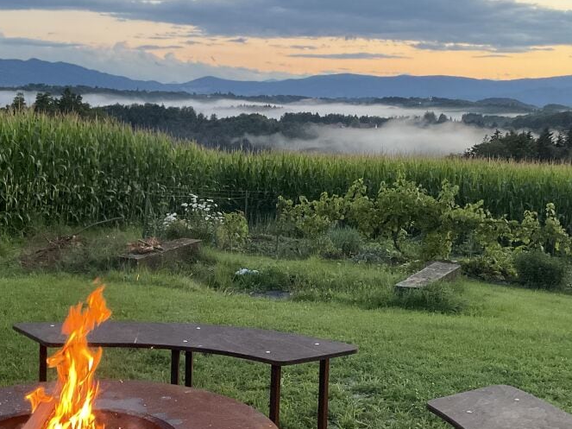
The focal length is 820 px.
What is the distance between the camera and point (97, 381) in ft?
12.2

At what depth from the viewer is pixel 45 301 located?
802cm

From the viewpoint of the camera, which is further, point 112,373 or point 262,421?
point 112,373

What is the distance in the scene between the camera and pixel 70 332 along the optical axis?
3.82m

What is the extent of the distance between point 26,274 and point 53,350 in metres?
4.01

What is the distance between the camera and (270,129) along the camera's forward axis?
31.3 m

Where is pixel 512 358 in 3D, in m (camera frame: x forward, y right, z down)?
(6.63, 1.83, 1.16)

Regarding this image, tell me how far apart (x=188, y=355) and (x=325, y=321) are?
2.90 meters

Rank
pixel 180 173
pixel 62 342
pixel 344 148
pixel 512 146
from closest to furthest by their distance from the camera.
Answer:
pixel 62 342 → pixel 180 173 → pixel 344 148 → pixel 512 146

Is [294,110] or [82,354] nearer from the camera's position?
[82,354]

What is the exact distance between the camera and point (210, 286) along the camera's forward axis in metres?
9.86

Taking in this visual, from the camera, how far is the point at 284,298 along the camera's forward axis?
930 centimetres

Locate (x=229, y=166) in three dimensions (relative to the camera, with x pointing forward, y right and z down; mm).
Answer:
(17525, -1215, -1027)

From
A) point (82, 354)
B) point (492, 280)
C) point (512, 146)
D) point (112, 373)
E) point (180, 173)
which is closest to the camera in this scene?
point (82, 354)

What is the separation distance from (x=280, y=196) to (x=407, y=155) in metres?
5.35

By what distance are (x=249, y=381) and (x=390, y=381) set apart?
100cm

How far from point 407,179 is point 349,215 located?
4.96m

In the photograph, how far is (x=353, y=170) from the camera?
708 inches

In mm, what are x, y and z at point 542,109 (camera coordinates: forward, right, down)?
(52557, 16199, -6646)

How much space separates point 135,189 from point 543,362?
32.0 ft

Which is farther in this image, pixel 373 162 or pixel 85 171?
pixel 373 162

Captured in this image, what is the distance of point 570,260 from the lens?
42.5ft

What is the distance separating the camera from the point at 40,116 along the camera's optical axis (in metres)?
14.8
